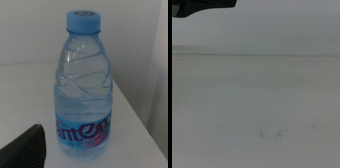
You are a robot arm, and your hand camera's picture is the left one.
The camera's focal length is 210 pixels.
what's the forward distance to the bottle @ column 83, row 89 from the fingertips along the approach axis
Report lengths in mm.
approx. 95 mm

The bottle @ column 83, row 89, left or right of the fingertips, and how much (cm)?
2.1 cm left

